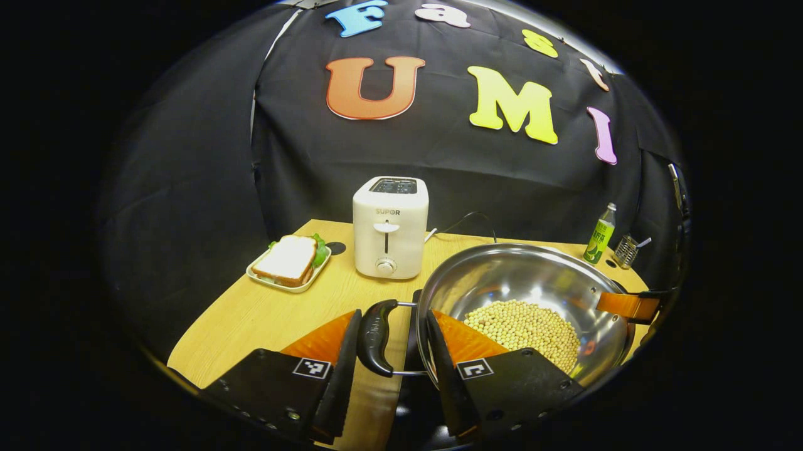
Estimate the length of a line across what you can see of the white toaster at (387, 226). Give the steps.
Physical size ≈ 11.2 cm
Opposite edges: (353, 225), (425, 229)
Size in the image = √((425 − 353)² + (229 − 225)²) = 72 px
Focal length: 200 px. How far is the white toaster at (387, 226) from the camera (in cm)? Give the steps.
Distance = focal length × physical size / size in the image = 200 × 11.2 / 72 = 31.1 cm
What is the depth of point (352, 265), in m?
0.37
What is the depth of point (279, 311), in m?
0.23
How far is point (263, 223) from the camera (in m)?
0.55
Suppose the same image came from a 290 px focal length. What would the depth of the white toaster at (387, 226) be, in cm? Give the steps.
Distance = focal length × physical size / size in the image = 290 × 11.2 / 72 = 45.1 cm
